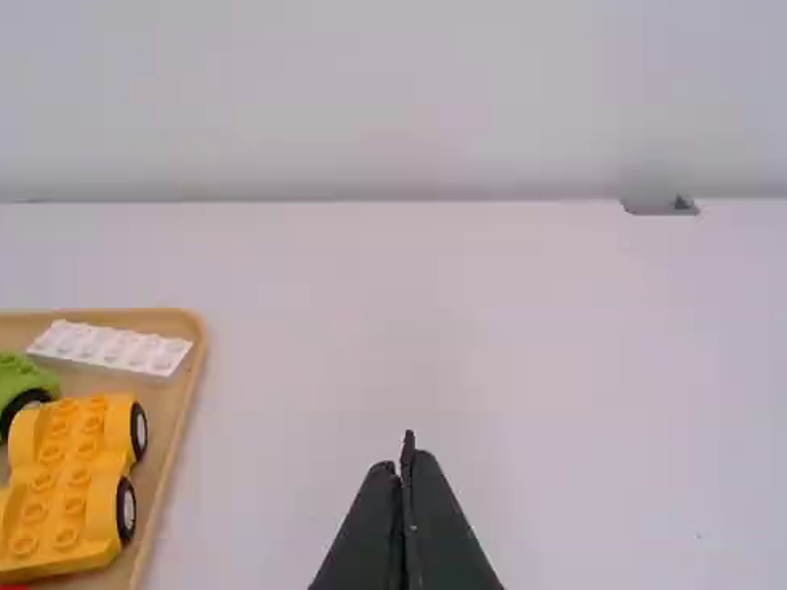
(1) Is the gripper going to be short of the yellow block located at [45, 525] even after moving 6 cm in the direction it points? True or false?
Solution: true
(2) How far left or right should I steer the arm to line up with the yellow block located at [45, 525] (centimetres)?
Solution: The left/right displacement of the yellow block located at [45, 525] relative to the tool tip is 15.3 cm to the left.
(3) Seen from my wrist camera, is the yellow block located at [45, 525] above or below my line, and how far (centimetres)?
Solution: In the gripper frame, the vertical correction needed to align with the yellow block located at [45, 525] is 14.6 cm down.
